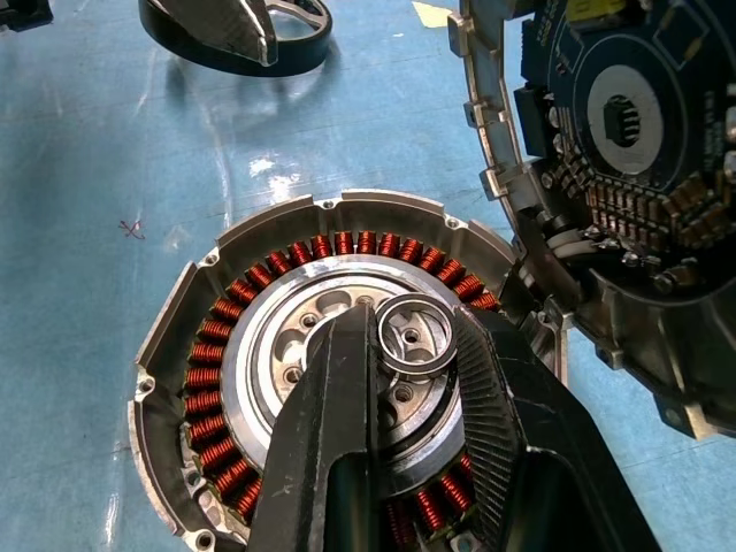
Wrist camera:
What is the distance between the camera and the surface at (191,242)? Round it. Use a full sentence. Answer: The surface at (191,242) sits 6 inches from the camera.
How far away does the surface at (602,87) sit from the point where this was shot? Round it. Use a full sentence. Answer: The surface at (602,87) appears at a camera distance of 3 inches.
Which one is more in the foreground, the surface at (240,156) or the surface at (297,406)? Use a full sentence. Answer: Between the surface at (240,156) and the surface at (297,406), the one closer to the camera is the surface at (297,406).
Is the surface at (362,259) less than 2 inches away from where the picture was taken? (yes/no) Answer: No.
